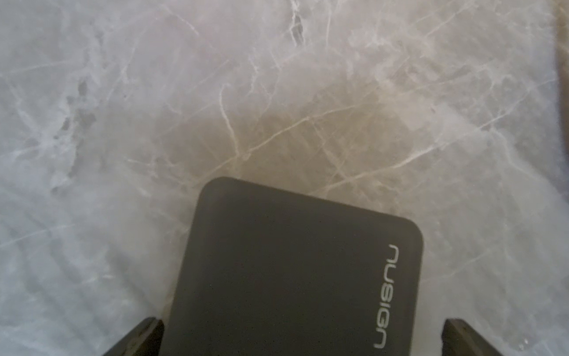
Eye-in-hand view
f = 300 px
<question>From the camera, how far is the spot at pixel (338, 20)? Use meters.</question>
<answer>0.120 meters</answer>
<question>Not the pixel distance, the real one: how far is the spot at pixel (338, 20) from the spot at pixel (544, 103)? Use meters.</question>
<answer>0.099 meters</answer>
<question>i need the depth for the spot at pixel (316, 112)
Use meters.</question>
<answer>0.115 meters</answer>
